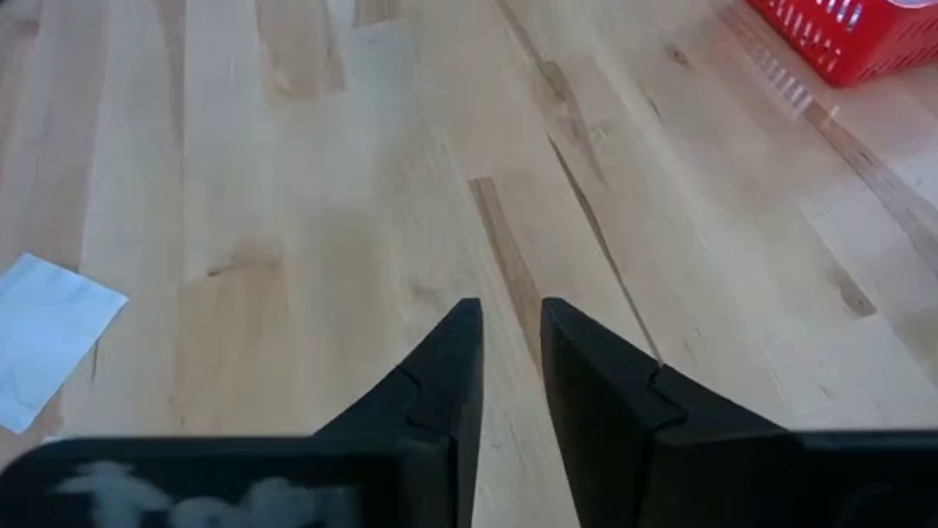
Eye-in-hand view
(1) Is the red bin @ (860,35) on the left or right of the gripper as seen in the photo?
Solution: right
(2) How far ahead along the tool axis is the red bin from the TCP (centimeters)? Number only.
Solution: 15
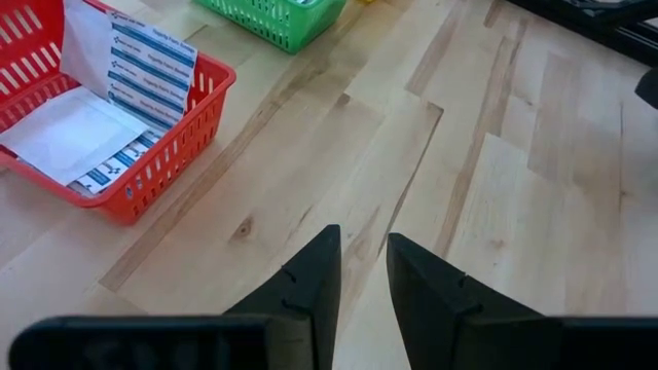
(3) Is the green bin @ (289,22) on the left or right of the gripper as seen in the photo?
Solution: left
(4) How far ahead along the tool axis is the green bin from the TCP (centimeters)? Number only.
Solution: 21
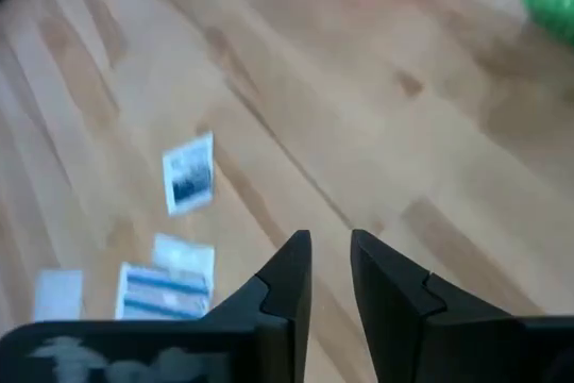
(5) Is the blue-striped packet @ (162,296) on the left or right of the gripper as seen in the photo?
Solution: left
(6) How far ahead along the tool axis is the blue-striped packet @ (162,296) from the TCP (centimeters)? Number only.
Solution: 11
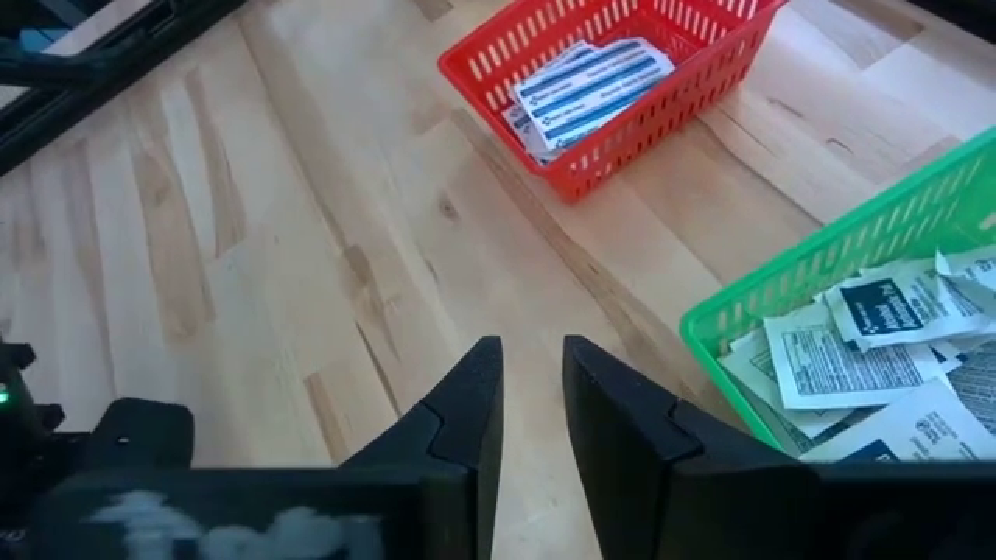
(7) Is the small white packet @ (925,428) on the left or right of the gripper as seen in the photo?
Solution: right
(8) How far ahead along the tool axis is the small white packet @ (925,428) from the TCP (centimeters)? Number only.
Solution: 4
